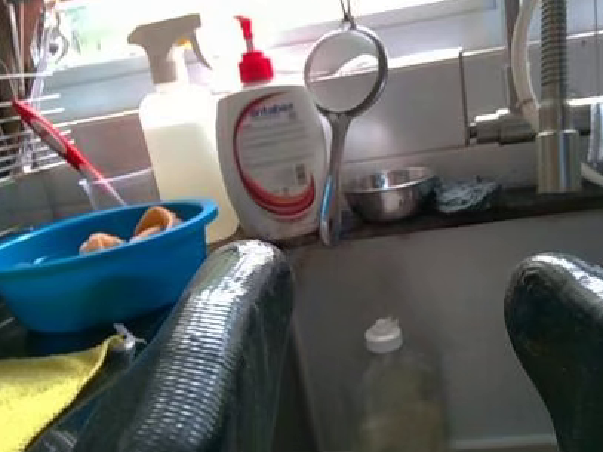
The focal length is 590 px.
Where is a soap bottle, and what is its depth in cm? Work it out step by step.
Position in the image: (270, 129)
Endpoints: (217, 128), (326, 128)
Size in the image = 326 - 217 = 109 px
True size ≈ 9.5 cm
Distance = focal length × true size / size in the image = 590 × 9.5 / 109 = 51.4 cm
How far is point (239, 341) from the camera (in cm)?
6.8
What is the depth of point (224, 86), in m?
0.521
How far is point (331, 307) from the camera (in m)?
0.548
